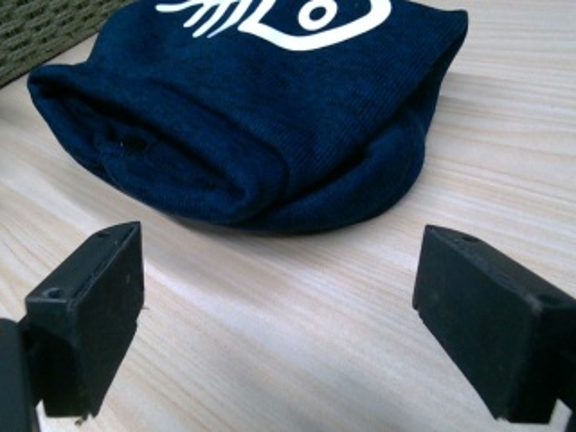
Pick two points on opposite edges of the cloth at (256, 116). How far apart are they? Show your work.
True size ~ 19.8 cm
Edges: (44, 116), (431, 116)
Size in pixels = 431 - 44 = 387 px
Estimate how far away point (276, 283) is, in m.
0.157
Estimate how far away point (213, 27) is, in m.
0.228
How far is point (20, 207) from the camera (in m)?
0.224
